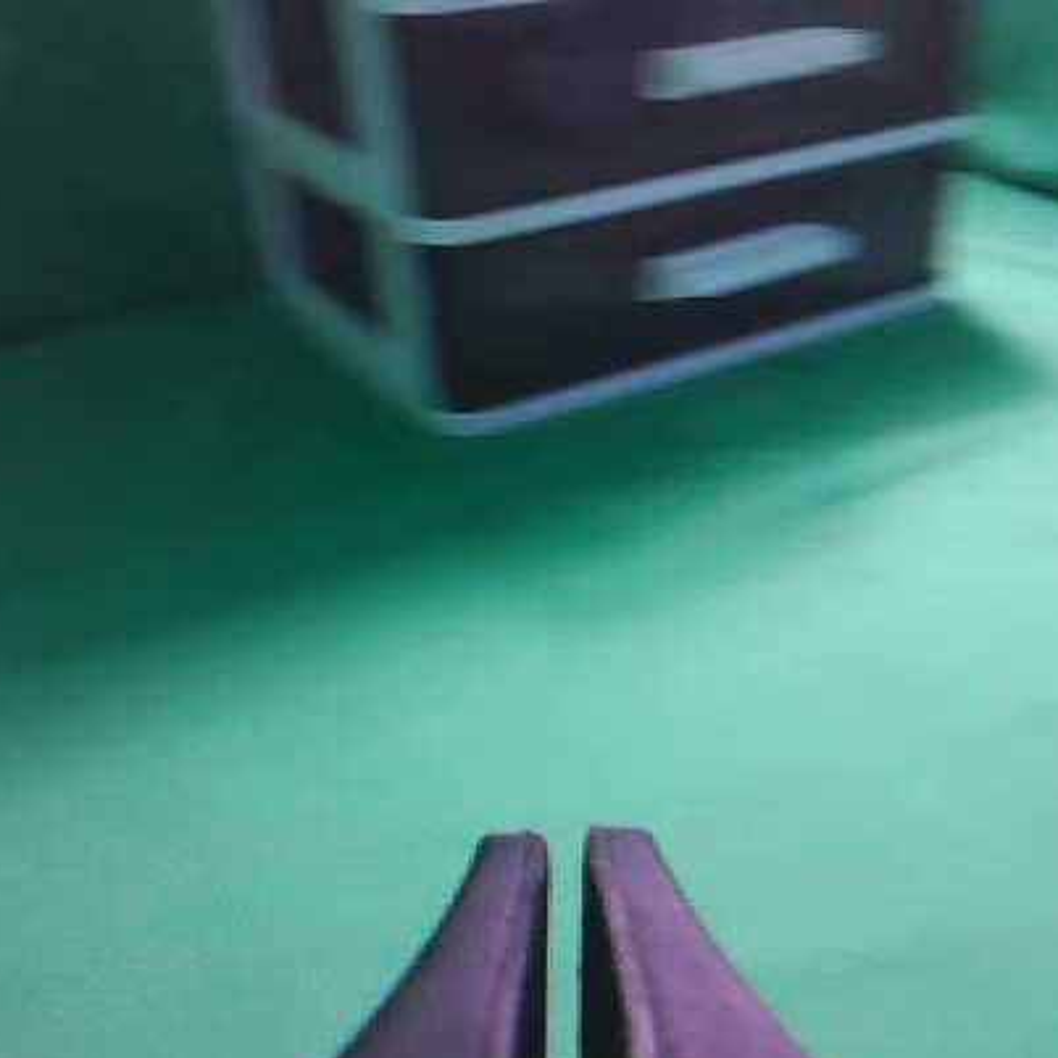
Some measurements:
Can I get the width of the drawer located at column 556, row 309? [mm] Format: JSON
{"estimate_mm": 76}

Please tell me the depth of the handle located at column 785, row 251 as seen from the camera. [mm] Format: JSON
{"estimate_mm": 665}

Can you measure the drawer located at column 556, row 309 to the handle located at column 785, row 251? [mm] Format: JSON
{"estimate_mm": 133}

